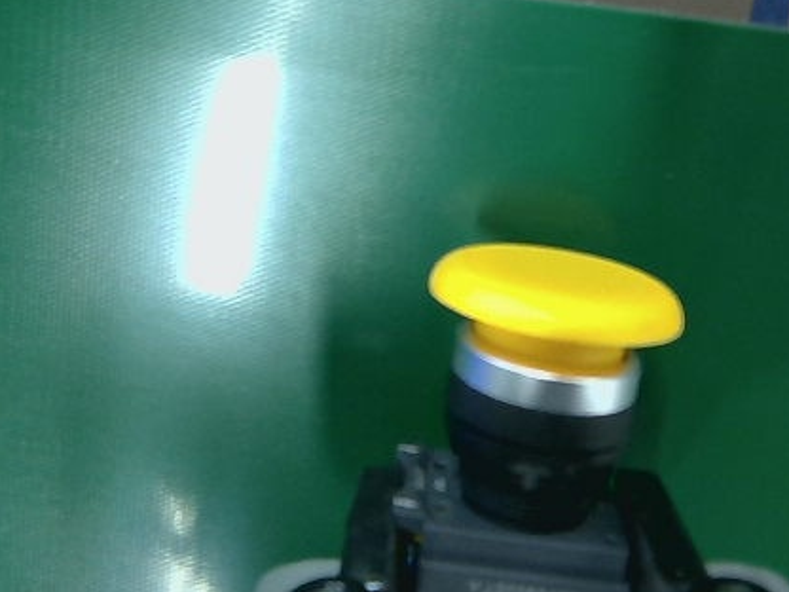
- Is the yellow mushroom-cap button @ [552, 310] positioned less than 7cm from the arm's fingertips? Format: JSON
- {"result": true}
